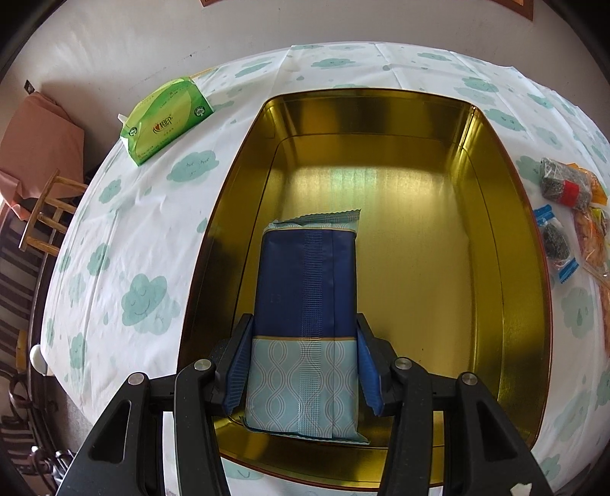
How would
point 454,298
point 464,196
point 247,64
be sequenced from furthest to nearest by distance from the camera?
point 247,64, point 464,196, point 454,298

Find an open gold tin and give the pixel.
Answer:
[507, 267]

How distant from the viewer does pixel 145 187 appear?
23.1 cm

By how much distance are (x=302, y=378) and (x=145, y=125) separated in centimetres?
34.2

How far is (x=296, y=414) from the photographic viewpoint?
87mm

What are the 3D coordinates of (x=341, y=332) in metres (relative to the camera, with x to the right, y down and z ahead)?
(0.017, 0.033, 0.103)

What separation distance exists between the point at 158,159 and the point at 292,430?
1.056 ft

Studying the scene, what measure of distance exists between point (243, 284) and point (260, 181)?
7.3 centimetres

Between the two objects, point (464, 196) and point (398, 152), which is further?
point (398, 152)

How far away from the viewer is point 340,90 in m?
0.145

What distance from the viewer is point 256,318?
0.111 m

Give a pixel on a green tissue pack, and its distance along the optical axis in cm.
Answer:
(163,118), 22.8 cm

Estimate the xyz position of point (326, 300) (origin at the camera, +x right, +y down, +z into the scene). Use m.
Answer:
(0.011, 0.019, 0.110)

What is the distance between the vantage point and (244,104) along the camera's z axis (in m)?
0.251

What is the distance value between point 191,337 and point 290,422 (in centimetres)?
6.1

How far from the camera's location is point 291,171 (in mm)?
184

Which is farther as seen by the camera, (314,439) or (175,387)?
(314,439)

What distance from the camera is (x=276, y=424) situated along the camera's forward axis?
0.086 meters

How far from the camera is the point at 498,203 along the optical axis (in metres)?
0.125
